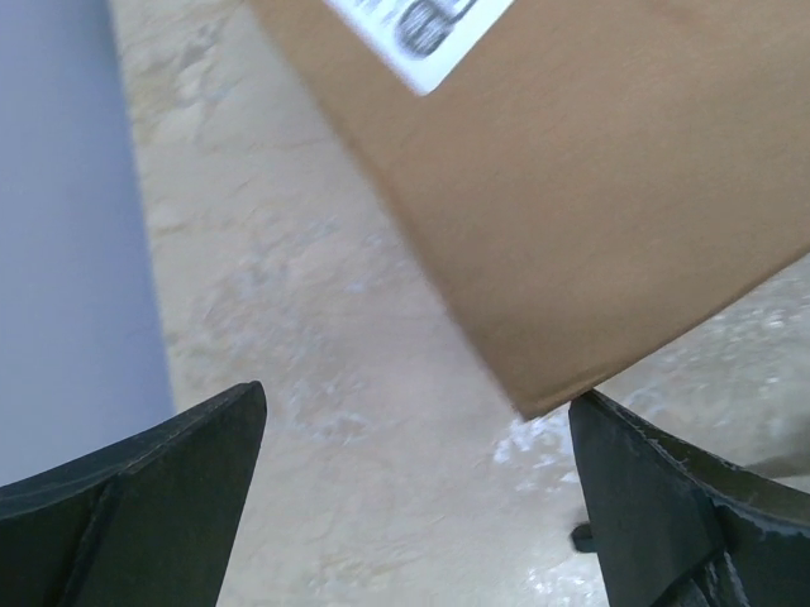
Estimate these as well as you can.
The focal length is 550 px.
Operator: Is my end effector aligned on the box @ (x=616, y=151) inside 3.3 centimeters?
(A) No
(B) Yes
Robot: A
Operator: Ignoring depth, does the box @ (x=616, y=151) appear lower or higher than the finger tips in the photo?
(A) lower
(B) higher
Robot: B
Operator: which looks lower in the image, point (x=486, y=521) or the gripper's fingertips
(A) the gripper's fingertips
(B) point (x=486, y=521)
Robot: B
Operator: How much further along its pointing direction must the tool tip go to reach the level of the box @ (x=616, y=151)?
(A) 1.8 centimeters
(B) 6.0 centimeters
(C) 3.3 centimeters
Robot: A
